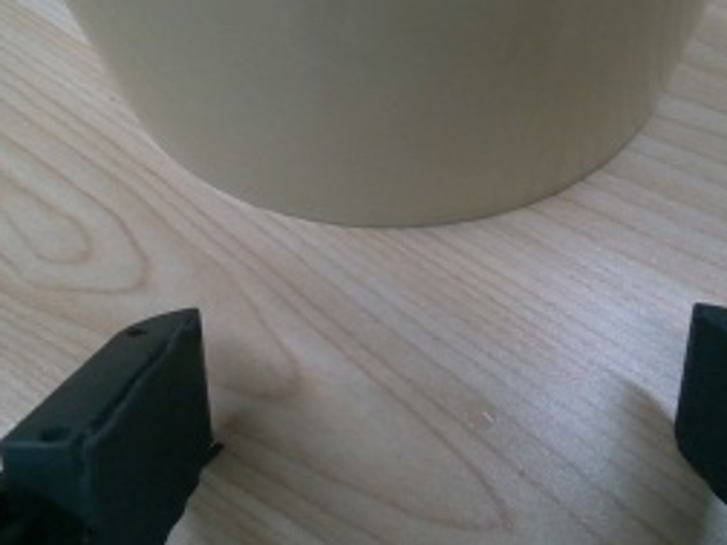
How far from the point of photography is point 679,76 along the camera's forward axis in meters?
0.14

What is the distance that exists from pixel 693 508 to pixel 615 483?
0.040 feet

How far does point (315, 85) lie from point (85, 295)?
0.06m

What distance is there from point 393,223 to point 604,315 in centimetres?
4.2

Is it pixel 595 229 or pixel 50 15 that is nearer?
pixel 595 229

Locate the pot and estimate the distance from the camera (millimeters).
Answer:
(385,82), 92 millimeters

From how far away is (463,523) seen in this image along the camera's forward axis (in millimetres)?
93

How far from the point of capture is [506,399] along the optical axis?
0.340 feet

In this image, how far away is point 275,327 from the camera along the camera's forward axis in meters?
0.11

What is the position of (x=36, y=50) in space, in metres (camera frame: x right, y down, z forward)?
(-0.078, -0.053, 0.154)

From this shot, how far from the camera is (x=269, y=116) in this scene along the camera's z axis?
0.335 ft

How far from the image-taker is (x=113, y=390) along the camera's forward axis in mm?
64

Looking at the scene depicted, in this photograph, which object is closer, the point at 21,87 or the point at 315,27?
the point at 315,27

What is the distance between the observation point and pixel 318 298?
0.12 m

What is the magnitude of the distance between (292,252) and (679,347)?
72 mm

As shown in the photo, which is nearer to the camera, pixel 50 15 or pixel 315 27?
pixel 315 27

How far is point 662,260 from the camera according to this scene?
11.7cm

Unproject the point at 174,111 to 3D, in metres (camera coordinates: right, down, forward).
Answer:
(-0.034, -0.029, 0.114)
